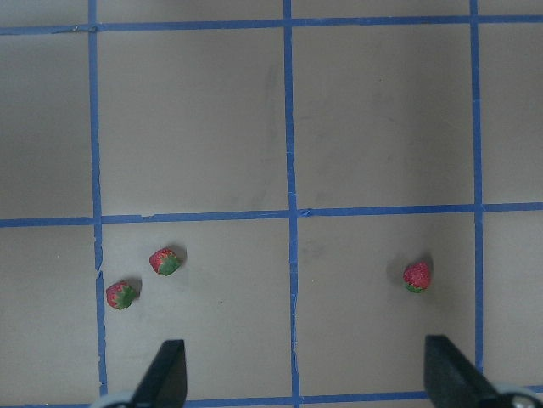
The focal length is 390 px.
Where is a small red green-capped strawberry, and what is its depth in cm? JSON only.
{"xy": [165, 261], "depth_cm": 46.5}
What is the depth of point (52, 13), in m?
0.48
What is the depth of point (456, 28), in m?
0.49
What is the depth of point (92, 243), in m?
0.49
